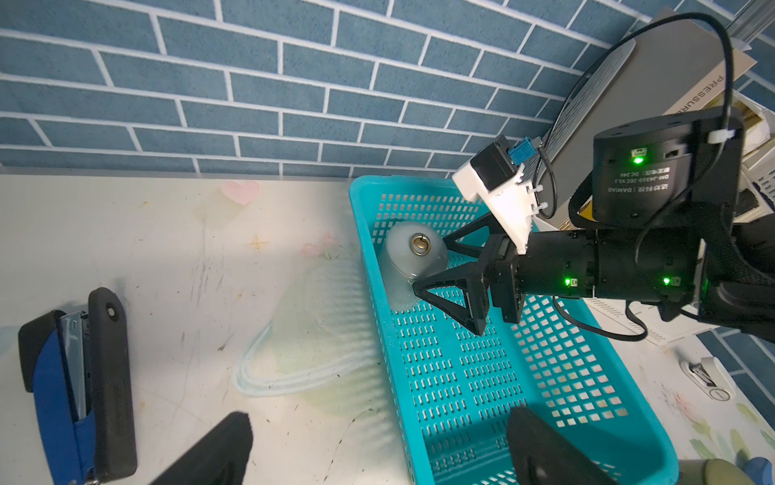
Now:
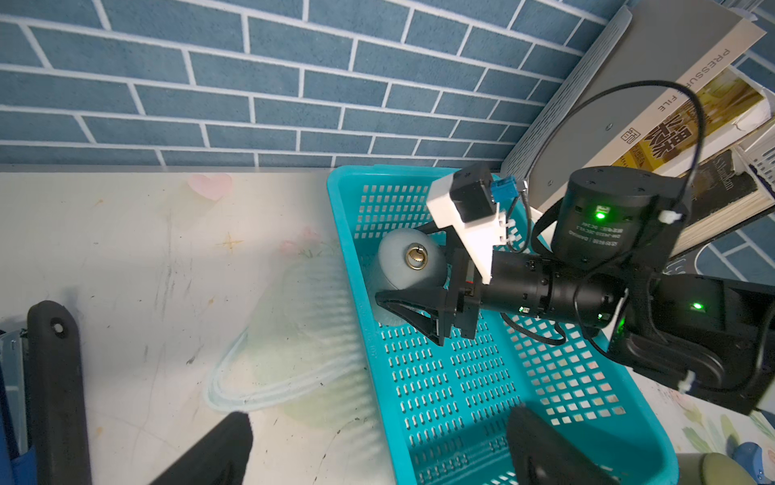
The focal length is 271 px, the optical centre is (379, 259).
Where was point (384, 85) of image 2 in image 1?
[401, 103]
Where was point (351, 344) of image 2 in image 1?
[366, 341]
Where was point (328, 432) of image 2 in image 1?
[344, 420]
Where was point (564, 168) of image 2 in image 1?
[571, 182]
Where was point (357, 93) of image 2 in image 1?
[376, 110]
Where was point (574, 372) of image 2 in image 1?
[579, 375]
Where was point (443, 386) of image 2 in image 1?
[452, 384]
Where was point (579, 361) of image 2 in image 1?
[583, 365]
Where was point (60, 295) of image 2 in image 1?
[111, 284]
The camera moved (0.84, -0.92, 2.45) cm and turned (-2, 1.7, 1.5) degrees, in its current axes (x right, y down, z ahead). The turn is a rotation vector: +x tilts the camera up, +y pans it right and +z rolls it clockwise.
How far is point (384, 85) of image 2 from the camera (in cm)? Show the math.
In image 1: (401, 103)
Lens distortion: small, but non-square pixels can throw off triangulation
Estimated depth ≈ 38.9 cm
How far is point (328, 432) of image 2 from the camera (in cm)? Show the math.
In image 1: (344, 420)
Lens distortion: small, but non-square pixels can throw off triangulation
Estimated depth ≈ 26.7 cm
